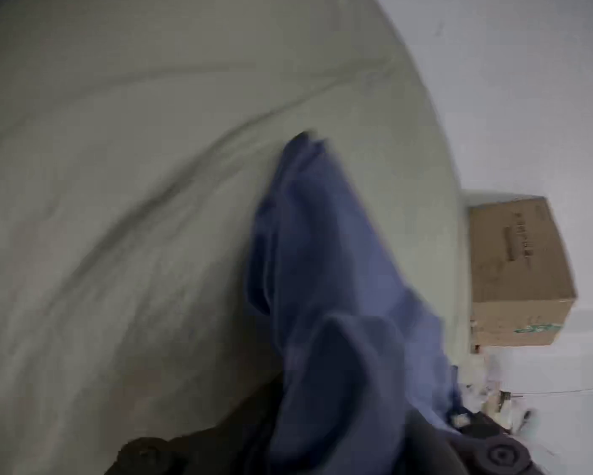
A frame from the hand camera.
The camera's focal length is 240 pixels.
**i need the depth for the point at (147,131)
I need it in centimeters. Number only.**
6.4

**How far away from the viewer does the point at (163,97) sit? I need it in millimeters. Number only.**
67

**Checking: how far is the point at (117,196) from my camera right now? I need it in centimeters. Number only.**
5.7

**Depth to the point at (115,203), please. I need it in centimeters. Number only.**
5.6

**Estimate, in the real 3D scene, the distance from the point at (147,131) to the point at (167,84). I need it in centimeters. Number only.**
1.9

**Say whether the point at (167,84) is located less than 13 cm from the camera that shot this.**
yes

